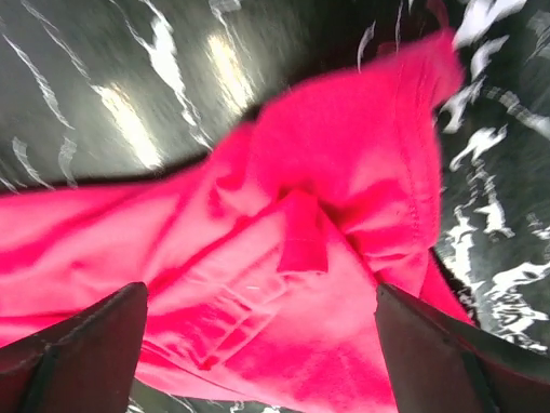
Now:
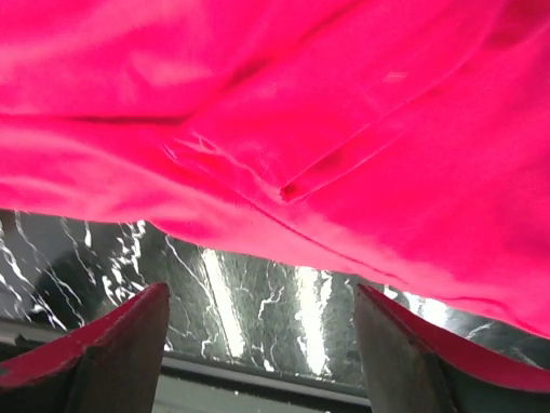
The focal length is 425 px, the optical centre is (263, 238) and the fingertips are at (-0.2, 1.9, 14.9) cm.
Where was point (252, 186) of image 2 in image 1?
[181, 362]
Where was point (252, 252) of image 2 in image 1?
[202, 396]
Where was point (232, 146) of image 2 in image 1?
[160, 337]
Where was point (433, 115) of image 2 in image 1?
[289, 304]
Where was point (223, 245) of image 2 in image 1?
[180, 393]
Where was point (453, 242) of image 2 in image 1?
[326, 388]
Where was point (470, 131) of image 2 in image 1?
[316, 313]
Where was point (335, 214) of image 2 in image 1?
[245, 374]
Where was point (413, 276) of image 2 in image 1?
[310, 412]
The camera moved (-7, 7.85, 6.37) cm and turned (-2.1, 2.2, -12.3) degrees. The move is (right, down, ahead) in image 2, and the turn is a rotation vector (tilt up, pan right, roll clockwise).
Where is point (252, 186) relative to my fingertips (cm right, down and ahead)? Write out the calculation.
Match in image 1: (181, 362)
Lens distortion: small
Corrected for the turn = (181, 362) rotated by (2.1, -2.2, 12.3) degrees = (142, 324)
Disparity in y = 324 − 186 = 138 px
Pixels from centre = 324 − 238 = 86 px
Depth = (focal length × move down − pixels from centre × move ahead) ÷ disparity = (425 × 7.85 − 86 × 6.37) ÷ 138 = (3336.25 − 547.82) ÷ 138 = 2788.43 ÷ 138 = 20.2 cm
Right of the camera = (x − centre x) × depth ÷ focal length = (252 − 263) × 20.2 ÷ 425 = -0.5 cm
Down from the camera = (y − centre y) × depth ÷ focal length = (186 − 238) × 20.2 ÷ 425 = -2.5 cm
Offset = (right, down, depth) − fingertips = (-0.5, -2.5, 20.2) − (-0.2, 1.9, 14.9) = (-0.3, -4.4, 5.3) cm
If I closed now, would that point be between the fingertips? no
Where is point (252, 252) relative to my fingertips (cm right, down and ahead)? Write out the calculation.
Match in image 1: (202, 396)
Lens distortion: small
Corrected for the turn = (202, 396) rotated by (2.1, -2.2, 12.3) degrees = (156, 362)
Disparity in y = 362 − 252 = 110 px
Pixels from centre = 362 − 238 = 124 px
Depth = (focal length × move down − pixels from centre × move ahead) ÷ disparity = (425 × 7.85 − 124 × 6.37) ÷ 110 = (3336.25 − 789.88) ÷ 110 = 2546.37 ÷ 110 = 23.1 cm
Right of the camera = (x − centre x) × depth ÷ focal length = (252 − 263) × 23.1 ÷ 425 = -0.6 cm
Down from the camera = (y − centre y) × depth ÷ focal length = (252 − 238) × 23.1 ÷ 425 = 0.8 cm
Offset = (right, down, depth) − fingertips = (-0.6, 0.8, 23.1) − (-0.2, 1.9, 14.9) = (-0.4, -1.1, 8.2) cm
If I closed now, would that point be between the fingertips? no
